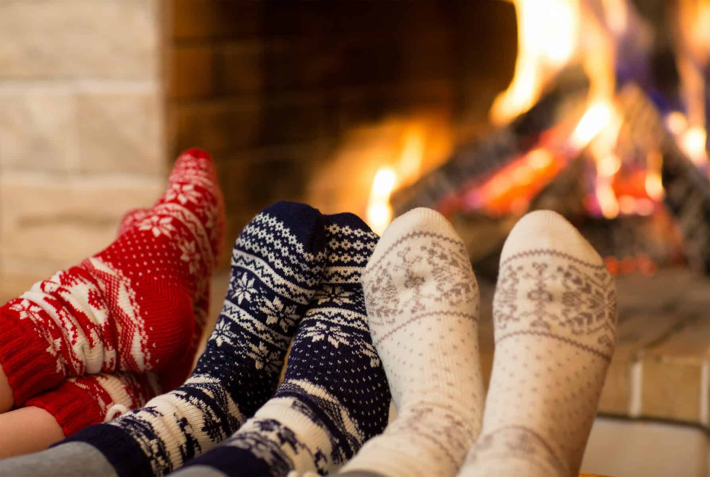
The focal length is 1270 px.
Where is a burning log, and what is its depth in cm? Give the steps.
Position in the image: (493, 149)
Edges: (395, 214), (588, 82)
Size in pixels = √((588 - 395)² + (214 - 82)²) = 234 px
Physical size ≈ 34.0 cm
Distance from the camera = focal length · physical size / size in pixels = 1270 · 34.0 / 234 = 184.5 cm
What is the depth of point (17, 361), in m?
1.160
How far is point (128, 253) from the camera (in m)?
1.280
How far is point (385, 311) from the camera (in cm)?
121.6
